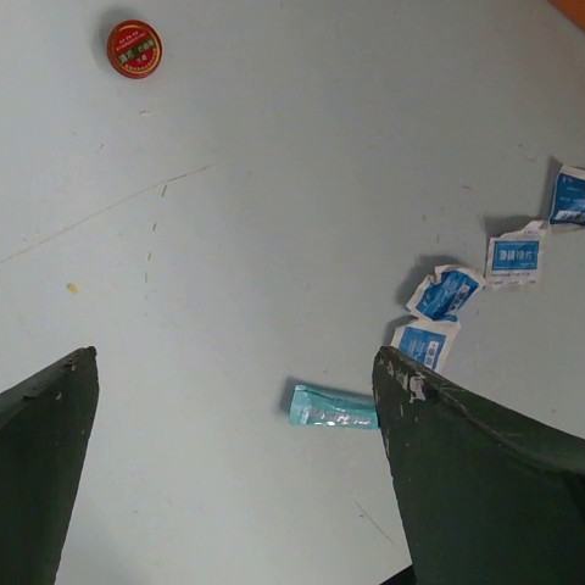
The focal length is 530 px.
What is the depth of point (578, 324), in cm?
38.6
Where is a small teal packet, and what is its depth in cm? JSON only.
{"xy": [578, 183], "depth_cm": 35.8}
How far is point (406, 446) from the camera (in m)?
0.120
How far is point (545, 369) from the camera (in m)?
0.383
